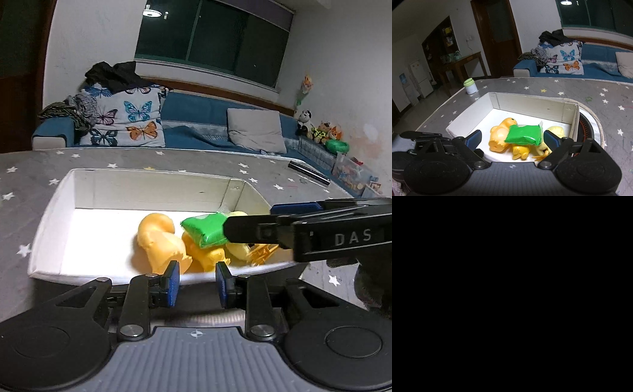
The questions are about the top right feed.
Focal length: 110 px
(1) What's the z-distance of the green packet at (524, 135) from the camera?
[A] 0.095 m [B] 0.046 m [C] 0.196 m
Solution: [C] 0.196 m
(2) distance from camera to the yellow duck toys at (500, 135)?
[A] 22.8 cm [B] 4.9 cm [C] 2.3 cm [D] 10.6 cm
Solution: [A] 22.8 cm
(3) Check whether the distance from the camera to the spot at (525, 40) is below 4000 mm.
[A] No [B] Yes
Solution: [B] Yes
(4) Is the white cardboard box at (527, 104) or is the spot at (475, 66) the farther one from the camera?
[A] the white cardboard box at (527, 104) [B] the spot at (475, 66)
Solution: [B] the spot at (475, 66)
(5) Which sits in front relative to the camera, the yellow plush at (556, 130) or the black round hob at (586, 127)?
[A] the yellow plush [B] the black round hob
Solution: [A] the yellow plush
